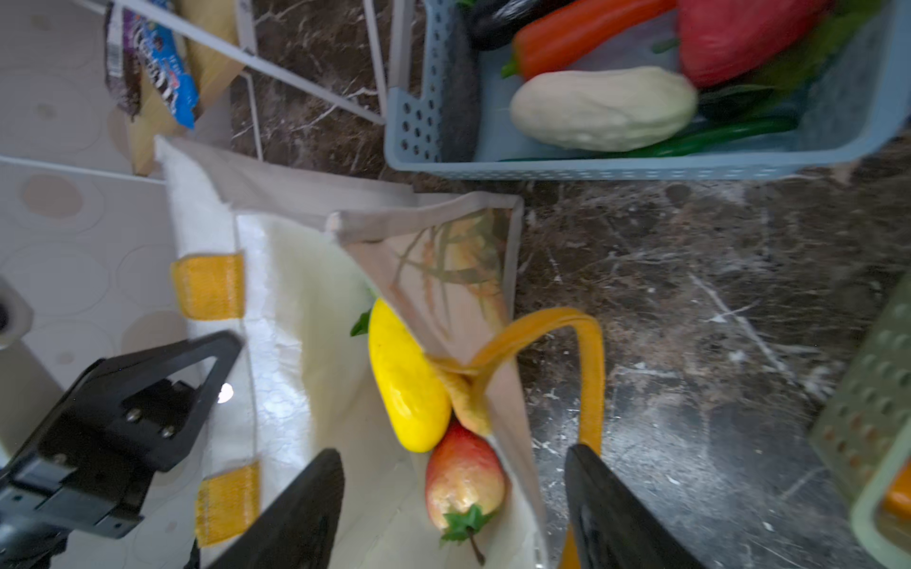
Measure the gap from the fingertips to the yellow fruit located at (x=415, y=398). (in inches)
About 5.8 inches.

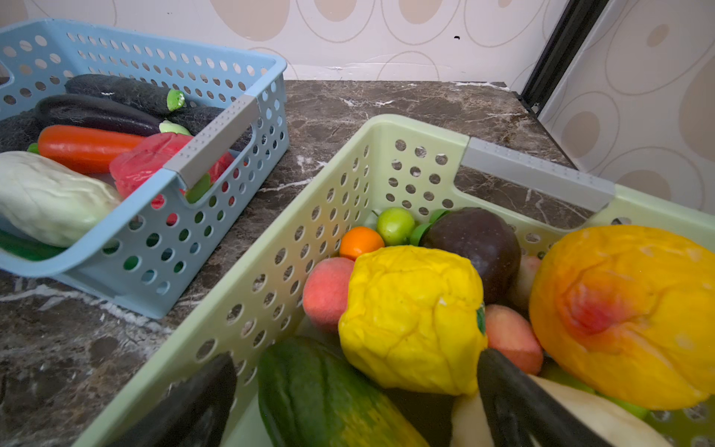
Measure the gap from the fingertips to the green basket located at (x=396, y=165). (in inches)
About 5.2 inches.

